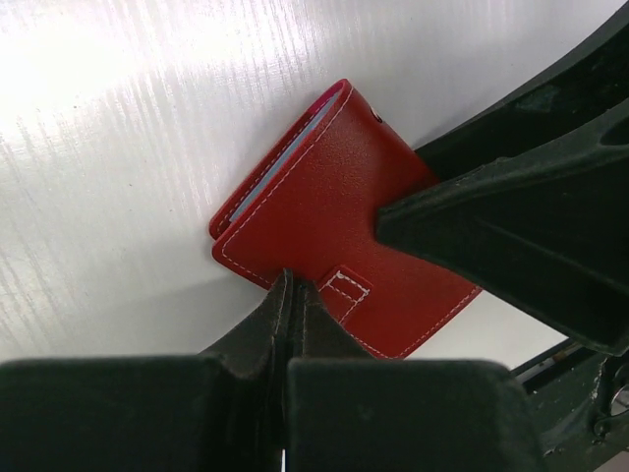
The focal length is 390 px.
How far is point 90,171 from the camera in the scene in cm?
12.2

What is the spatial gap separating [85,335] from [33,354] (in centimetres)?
1.6

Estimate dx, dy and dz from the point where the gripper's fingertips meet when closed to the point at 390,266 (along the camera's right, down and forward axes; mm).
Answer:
(36, -8, 6)

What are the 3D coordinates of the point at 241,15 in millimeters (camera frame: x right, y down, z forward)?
(-25, -75, 127)

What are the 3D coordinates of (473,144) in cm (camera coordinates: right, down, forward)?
(5.9, -3.6, 14.4)

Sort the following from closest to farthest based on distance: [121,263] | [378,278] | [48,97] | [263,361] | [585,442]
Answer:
[263,361], [48,97], [121,263], [378,278], [585,442]

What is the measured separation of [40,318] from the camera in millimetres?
129

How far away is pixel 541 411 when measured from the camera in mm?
271

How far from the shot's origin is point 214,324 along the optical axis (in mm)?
154

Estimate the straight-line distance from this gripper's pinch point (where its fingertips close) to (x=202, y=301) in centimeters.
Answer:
3.8

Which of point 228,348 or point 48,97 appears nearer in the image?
point 228,348

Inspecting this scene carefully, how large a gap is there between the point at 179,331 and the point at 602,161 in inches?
5.67

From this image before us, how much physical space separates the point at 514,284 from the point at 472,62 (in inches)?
4.00

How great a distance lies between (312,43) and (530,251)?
10.2 cm

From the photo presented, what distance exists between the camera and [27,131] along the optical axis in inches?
4.46

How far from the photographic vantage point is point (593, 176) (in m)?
0.091

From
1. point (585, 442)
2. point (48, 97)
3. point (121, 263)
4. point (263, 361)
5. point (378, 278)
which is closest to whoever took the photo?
point (263, 361)

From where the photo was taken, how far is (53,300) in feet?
0.423

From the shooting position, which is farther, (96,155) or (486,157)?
(486,157)

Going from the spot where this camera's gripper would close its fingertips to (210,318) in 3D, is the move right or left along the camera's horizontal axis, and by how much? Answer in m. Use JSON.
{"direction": "left", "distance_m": 0.036}

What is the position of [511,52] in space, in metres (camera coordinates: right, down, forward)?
(0.088, -0.085, 0.173)

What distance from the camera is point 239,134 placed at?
0.137 metres

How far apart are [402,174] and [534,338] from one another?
0.561 ft

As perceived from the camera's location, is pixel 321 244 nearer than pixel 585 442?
Yes

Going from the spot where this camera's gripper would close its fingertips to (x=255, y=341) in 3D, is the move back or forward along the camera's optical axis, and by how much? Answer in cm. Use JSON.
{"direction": "back", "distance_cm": 6.3}

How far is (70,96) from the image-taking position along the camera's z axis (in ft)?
0.377

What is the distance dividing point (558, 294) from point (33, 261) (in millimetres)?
166
